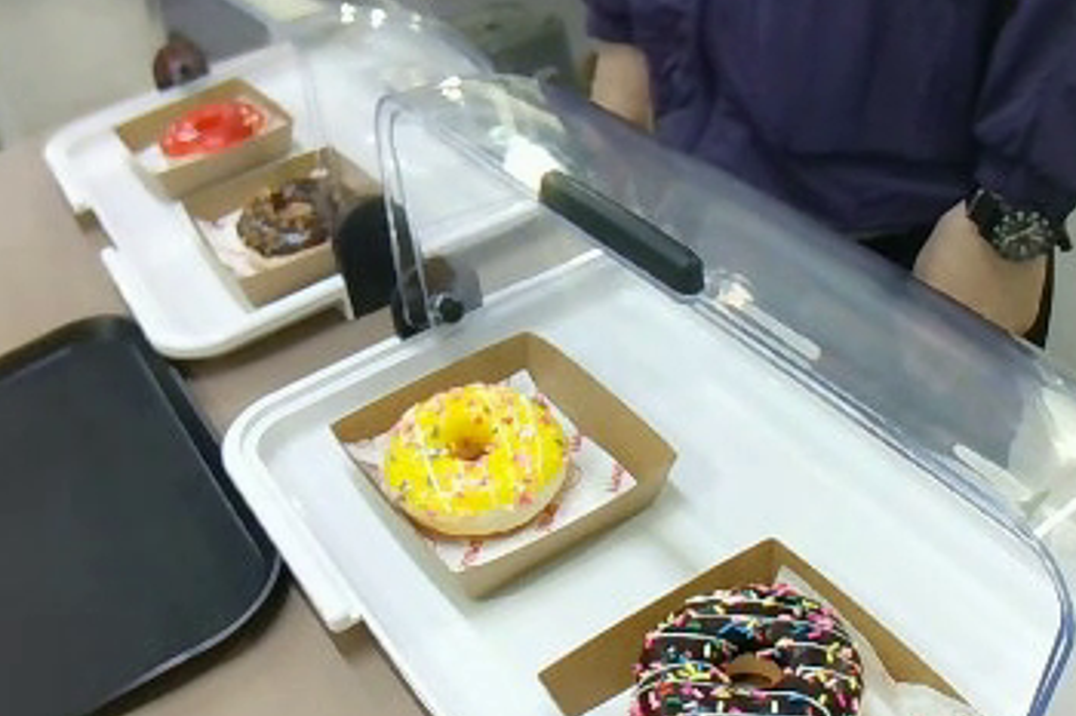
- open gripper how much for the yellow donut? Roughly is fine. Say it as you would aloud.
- Nine centimetres
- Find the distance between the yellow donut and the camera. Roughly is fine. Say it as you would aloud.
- Fifty-six centimetres
